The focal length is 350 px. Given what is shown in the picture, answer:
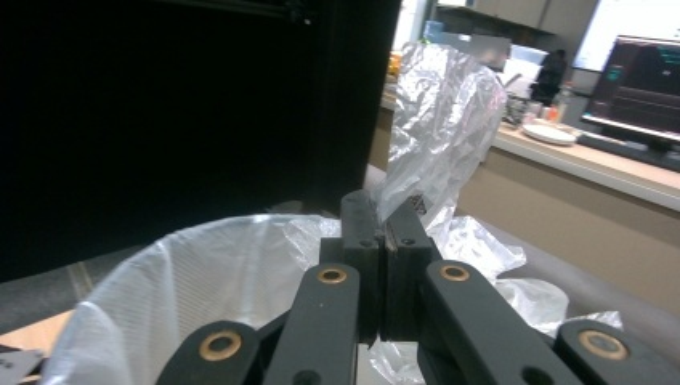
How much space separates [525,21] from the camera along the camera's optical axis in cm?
335.2

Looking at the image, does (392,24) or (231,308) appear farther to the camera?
(392,24)

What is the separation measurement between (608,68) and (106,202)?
190.2 cm

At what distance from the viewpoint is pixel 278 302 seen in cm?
32.6

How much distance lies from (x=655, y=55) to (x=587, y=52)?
1.67m

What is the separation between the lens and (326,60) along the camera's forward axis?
1217 mm

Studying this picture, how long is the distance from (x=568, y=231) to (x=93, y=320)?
1.54 meters

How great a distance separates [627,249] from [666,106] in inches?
23.07

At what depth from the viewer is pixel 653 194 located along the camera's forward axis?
3.687 feet

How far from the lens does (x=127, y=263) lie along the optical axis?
223mm

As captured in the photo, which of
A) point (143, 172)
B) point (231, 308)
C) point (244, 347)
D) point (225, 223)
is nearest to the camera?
point (244, 347)

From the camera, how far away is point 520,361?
0.162 ft

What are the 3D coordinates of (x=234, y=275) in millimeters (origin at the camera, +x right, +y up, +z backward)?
(-90, -72, -302)

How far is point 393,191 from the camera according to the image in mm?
100

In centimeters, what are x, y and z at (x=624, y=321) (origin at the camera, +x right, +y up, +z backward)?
(130.2, -59.1, -158.0)

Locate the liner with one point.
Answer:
[441, 105]

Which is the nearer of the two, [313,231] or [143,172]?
[313,231]

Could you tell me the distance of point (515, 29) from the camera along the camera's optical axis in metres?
3.45
